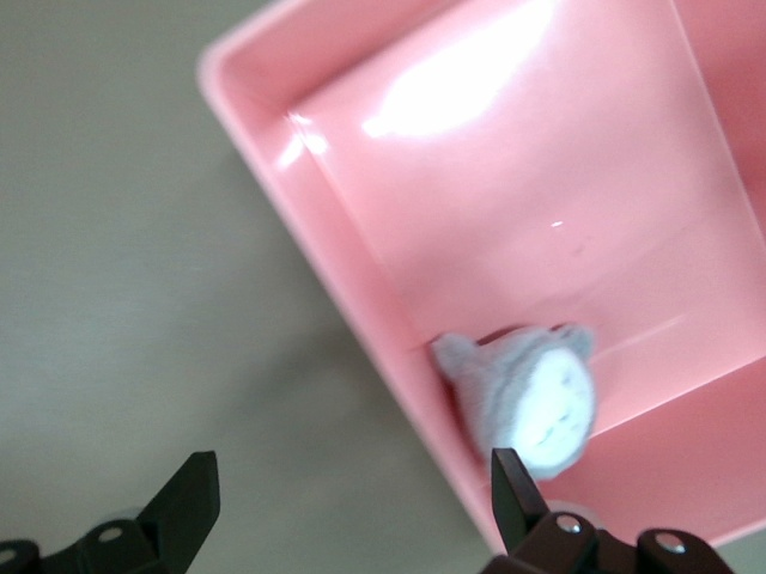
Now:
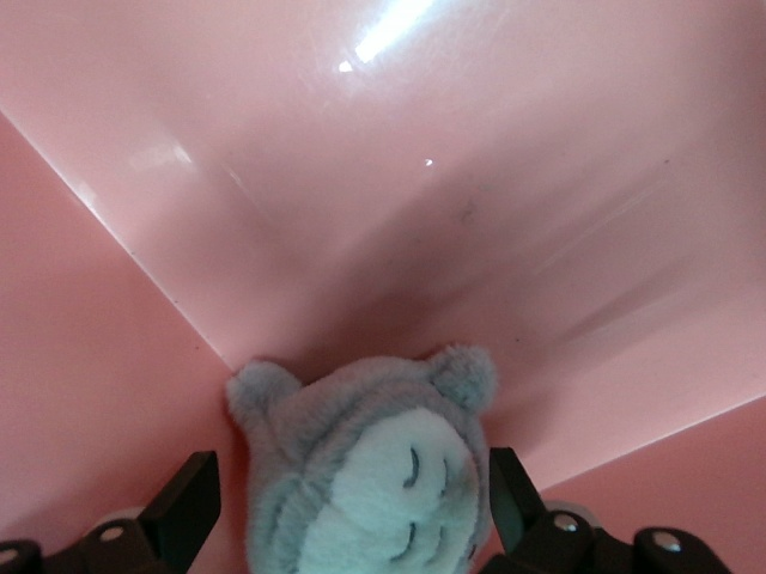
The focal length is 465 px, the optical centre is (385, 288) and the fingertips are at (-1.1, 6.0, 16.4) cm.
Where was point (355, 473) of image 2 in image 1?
[541, 374]
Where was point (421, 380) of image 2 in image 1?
[558, 338]
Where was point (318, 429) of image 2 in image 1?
[515, 356]
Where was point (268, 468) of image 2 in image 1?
[486, 377]
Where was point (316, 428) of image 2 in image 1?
[513, 356]
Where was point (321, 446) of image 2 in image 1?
[519, 362]
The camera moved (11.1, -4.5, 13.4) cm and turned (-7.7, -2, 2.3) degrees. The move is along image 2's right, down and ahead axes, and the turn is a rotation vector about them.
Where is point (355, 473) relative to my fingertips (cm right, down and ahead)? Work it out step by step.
In image 1: (541, 374)
Lens distortion: small
With the camera's turn undone = (541, 374) rotated by (7.7, 2, -2.3) degrees = (559, 305)
Parallax in x = 559 - 355 = 204 px
Pixels from centre = 559 - 385 = 174 px
Depth = (focal length * move right - pixels from centre * move ahead) / parallax = (465 * 11.1 - 174 * 13.4) / 204 = (5161.5 - 2331.6) / 204 = 2829.9 / 204 = 13.9 cm
Right of the camera = (x - centre x) * depth / focal length = (355 - 385) * 13.9 / 465 = -0.9 cm
Down from the camera = (y - centre y) * depth / focal length = (473 - 288) * 13.9 / 465 = 5.5 cm
Offset = (right, down, depth) - fingertips = (-0.9, 5.5, 13.9) - (-1.1, 6.0, 16.4) = (0.2, -0.5, -2.5) cm
Would the fingertips close on that exact spot? yes
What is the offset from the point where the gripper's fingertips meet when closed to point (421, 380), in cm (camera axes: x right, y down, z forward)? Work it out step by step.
In image 1: (558, 338)
Lens distortion: small
With the camera's turn undone = (558, 338) rotated by (7.7, 2, -2.3) degrees = (577, 268)
Parallax in x = 577 - 421 = 156 px
Pixels from centre = 577 - 385 = 192 px
Depth = (focal length * move right - pixels from centre * move ahead) / parallax = (465 * 11.1 - 192 * 13.4) / 156 = (5161.5 - 2572.8) / 156 = 2588.7 / 156 = 16.6 cm
Right of the camera = (x - centre x) * depth / focal length = (421 - 385) * 16.6 / 465 = 1.3 cm
Down from the camera = (y - centre y) * depth / focal length = (380 - 288) * 16.6 / 465 = 3.3 cm
Offset = (right, down, depth) - fingertips = (1.3, 3.3, 16.6) - (-1.1, 6.0, 16.4) = (2.4, -2.7, 0.2) cm
Would the fingertips close on that exact spot? no
